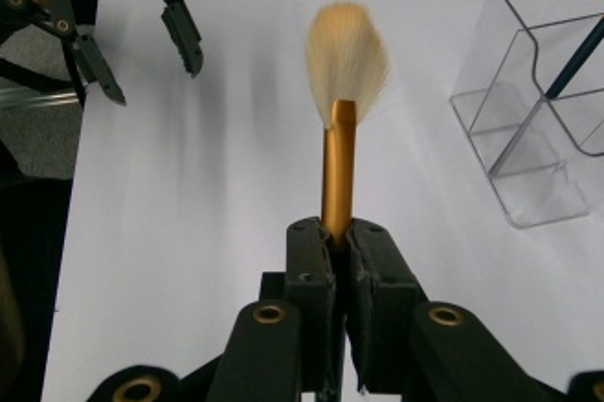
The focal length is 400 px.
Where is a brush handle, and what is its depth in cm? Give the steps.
Location: (340, 133)
Edge pixels: (333, 248), (342, 102)
Size in pixels = √((342 − 333)² + (248 − 102)²) = 146 px
True size ≈ 3.6 cm
Distance = focal length × true size / size in pixels = 400 × 3.6 / 146 = 9.9 cm
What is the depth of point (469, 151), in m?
0.31
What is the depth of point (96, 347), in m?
0.26
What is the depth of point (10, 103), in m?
1.14
